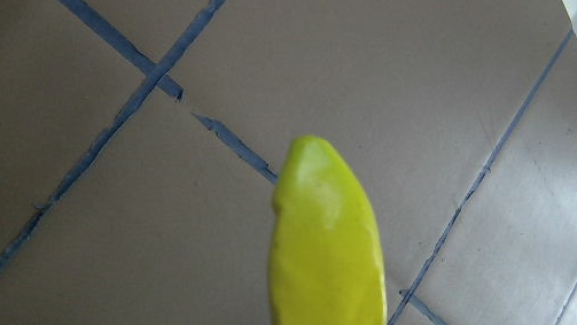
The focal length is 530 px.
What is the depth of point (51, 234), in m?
0.34
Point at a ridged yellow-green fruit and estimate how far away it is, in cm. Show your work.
Pixel: (326, 264)
Edges: (270, 264), (381, 255)
Span in the image = √((381 − 270)² + (264 − 255)²) = 111 px
Physical span ≈ 3.1 cm
Depth = focal length × physical span / span in the image = 530 × 3.1 / 111 = 14.8 cm
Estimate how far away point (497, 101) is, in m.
0.61
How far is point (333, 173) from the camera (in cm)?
14.7
